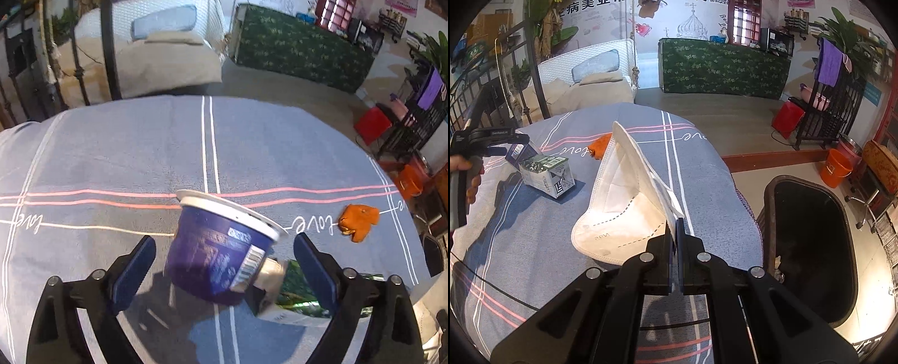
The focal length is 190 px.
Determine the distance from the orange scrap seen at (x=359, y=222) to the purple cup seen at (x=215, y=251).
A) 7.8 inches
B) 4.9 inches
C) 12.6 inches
A
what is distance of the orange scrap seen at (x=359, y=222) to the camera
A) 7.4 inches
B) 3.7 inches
A
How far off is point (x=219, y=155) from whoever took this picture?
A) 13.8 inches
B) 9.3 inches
B
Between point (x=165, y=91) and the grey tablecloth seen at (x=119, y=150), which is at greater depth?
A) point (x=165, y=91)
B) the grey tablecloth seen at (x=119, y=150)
A
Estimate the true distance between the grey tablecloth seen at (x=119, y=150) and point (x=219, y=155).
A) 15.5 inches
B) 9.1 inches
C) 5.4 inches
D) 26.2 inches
C
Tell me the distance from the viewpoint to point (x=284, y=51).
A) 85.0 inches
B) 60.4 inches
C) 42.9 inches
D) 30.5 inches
B
